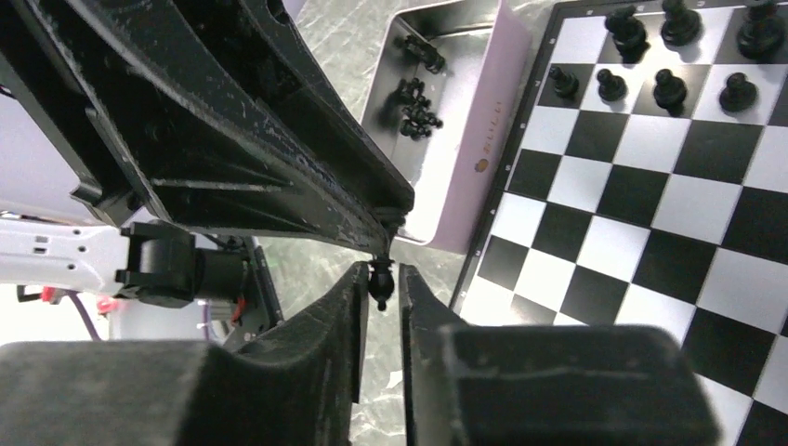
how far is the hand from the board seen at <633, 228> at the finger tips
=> 16 centimeters
